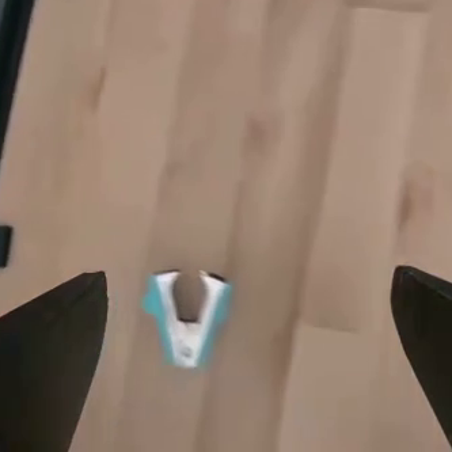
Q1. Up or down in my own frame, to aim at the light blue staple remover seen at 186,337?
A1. Down

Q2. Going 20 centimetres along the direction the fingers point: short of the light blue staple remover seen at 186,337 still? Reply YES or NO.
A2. NO

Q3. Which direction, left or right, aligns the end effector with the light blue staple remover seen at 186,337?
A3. Left

